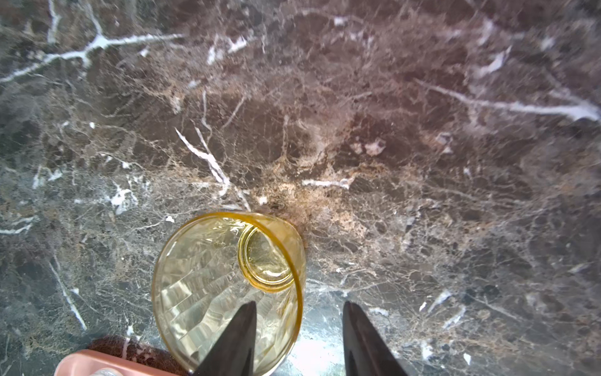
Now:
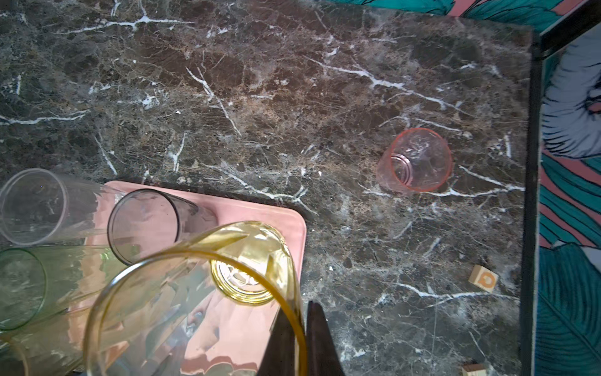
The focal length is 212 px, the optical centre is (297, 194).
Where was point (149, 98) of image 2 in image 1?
[121, 193]
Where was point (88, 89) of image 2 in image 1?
[31, 181]
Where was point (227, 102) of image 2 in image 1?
[257, 197]
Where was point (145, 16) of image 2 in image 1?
[99, 35]
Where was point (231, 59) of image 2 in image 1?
[258, 105]
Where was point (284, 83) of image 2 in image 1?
[373, 150]
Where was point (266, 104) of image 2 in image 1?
[337, 199]
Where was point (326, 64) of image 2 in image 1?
[477, 96]
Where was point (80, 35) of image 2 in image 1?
[11, 86]
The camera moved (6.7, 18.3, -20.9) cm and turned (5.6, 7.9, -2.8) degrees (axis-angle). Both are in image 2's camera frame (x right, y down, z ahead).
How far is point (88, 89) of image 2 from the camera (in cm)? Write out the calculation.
Same point in image 1: (31, 181)
Lens distortion: small, but non-square pixels can throw off triangulation
Estimated depth ≈ 41.3 cm
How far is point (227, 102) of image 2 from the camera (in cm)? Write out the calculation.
Same point in image 1: (257, 197)
Lens distortion: small, but non-square pixels can throw off triangulation
Estimated depth ≈ 40.2 cm
